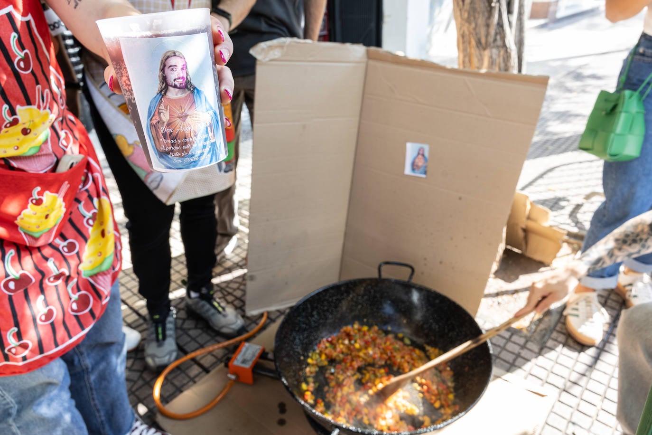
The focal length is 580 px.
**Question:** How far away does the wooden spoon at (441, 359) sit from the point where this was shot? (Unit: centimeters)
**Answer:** 118.3 cm

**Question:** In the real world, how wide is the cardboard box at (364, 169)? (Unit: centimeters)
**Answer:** 70.1 cm

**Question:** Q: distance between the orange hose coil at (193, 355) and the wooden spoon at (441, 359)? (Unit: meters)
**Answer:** 0.598 m

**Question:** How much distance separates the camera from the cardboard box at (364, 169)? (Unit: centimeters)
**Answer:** 149.6 cm

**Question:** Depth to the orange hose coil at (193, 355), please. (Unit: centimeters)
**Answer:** 140.6 cm

